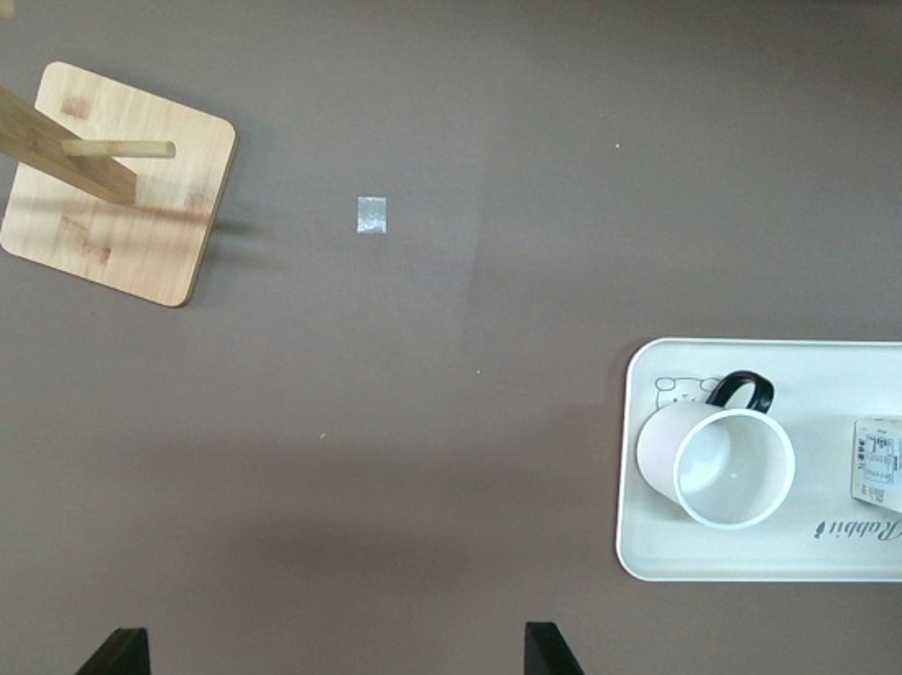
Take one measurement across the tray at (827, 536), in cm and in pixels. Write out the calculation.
Physical span ≈ 21.9 cm
Edge pixels: (759, 340), (759, 580)
Span in pixels = 580 - 340 = 240 px
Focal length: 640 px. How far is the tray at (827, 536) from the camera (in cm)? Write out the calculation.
Depth = focal length × physical span / span in pixels = 640 × 21.9 / 240 = 58.4 cm
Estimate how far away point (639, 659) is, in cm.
58.5
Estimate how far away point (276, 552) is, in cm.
56.4
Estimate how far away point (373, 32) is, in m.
0.52
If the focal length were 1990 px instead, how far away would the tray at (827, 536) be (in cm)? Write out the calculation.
Depth = focal length × physical span / span in pixels = 1990 × 21.9 / 240 = 181.6 cm
